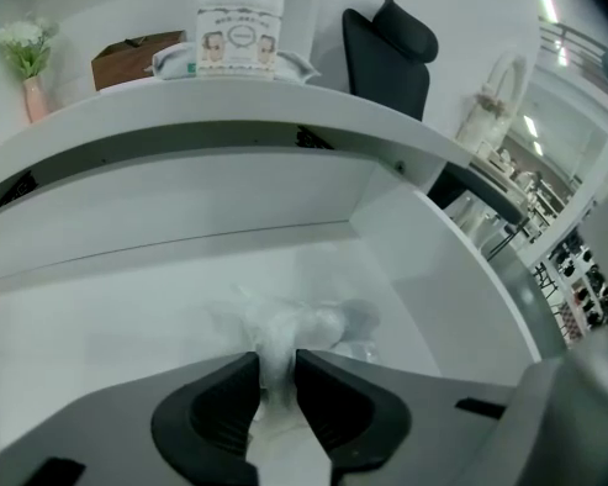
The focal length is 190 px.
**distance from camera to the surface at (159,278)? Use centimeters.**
Looks like 12.2 cm.

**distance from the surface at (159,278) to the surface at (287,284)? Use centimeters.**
Straight line: 10.8 cm.

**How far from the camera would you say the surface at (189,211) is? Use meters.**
Estimated at 0.136 m.

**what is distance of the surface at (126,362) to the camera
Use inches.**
The surface at (126,362) sits about 3.0 in away.

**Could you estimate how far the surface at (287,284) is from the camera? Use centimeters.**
15.2 cm, roughly.

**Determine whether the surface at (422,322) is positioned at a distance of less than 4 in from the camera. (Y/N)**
N

